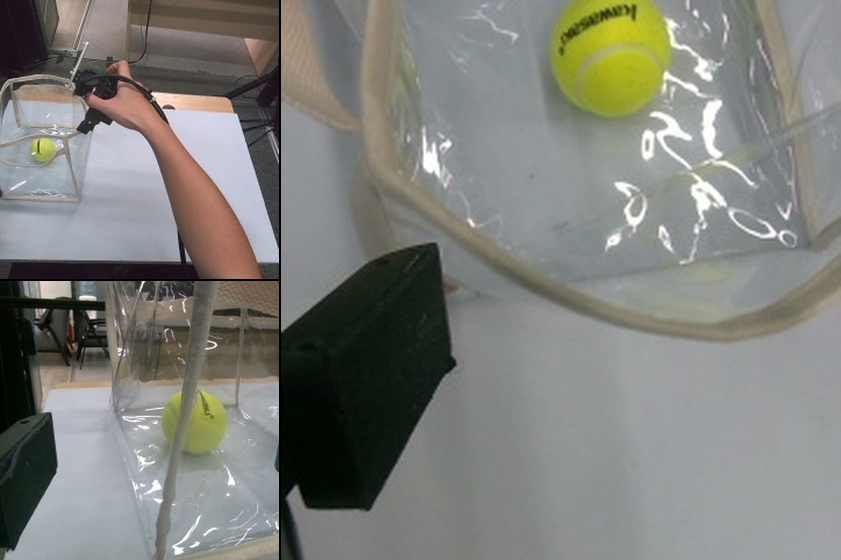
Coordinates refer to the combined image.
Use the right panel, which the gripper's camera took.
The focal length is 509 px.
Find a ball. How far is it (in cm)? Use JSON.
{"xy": [608, 52], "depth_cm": 26.1}
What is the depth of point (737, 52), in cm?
32.4
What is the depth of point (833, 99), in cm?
32.1
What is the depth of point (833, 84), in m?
0.323
